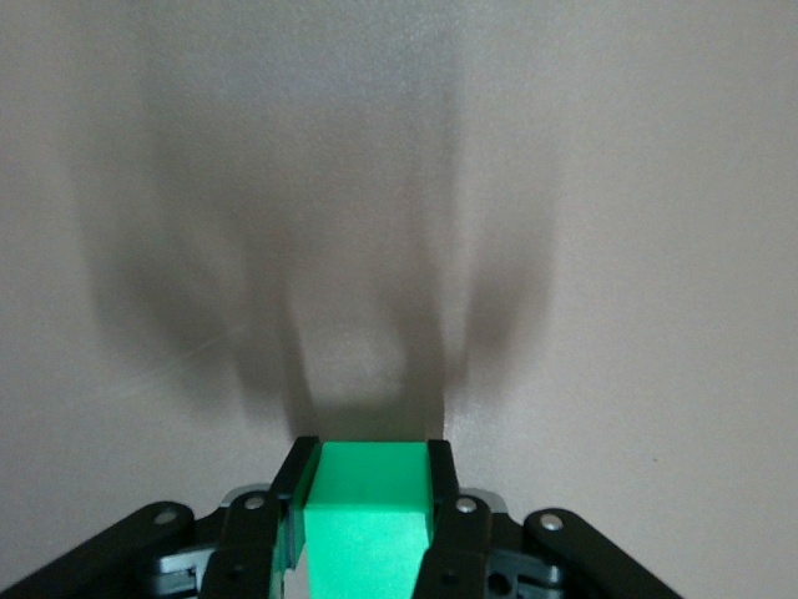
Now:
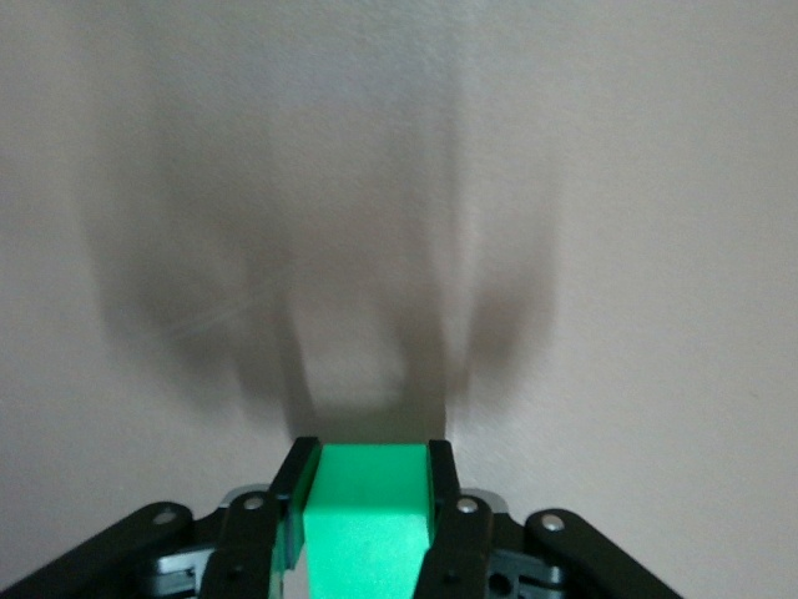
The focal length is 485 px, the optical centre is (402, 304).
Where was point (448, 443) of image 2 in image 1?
on the gripper
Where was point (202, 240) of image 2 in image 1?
[124, 313]
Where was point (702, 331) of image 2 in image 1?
[604, 402]
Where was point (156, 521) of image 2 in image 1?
on the gripper
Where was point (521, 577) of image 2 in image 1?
on the gripper
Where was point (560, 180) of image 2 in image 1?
[468, 264]
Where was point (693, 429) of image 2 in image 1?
[597, 490]
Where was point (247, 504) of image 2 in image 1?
on the gripper
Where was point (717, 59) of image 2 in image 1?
[611, 159]
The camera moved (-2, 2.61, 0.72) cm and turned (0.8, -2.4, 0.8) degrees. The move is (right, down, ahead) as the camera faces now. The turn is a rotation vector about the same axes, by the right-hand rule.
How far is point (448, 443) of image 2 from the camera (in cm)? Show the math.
In image 1: it moves with the camera, so can't triangulate
Depth ≈ 15.9 cm
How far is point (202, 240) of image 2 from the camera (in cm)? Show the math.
In image 1: (124, 313)
Lens distortion: small
Without the rotation = (124, 313) rotated by (-0.8, 2.4, -0.8) degrees = (150, 323)
Parallax in y = 323 - 240 = 83 px
Pixels from centre = 323 - 304 = 19 px
Depth = (focal length · move down - pixels from centre · move ahead) / parallax = (485 · 2.61 - 19 · 0.72) / 83 = (1265.85 - 13.68) / 83 = 1252.17 / 83 = 15.1 cm
